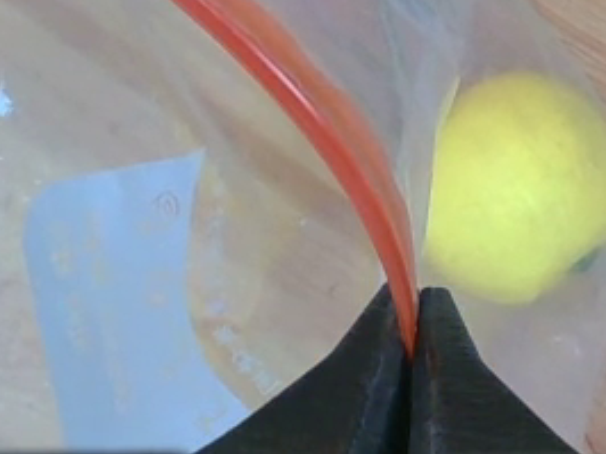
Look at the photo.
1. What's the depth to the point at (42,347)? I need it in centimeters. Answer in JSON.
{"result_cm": 34}
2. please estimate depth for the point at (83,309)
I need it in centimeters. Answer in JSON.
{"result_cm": 34}
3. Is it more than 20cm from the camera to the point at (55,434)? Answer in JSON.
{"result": true}
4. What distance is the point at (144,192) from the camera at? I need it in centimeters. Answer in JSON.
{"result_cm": 35}
